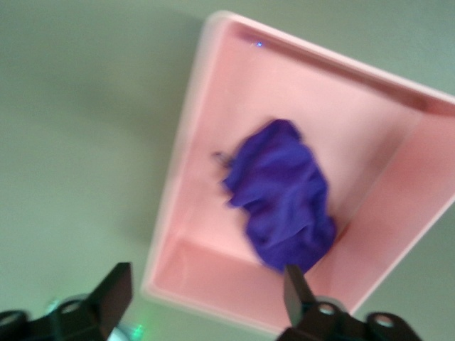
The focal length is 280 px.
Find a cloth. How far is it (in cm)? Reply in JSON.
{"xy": [275, 180], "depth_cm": 32.6}
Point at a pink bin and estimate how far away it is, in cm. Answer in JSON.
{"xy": [378, 131], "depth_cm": 32.1}
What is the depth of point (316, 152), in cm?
34.4
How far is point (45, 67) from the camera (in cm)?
32.8
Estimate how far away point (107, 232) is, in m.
0.449
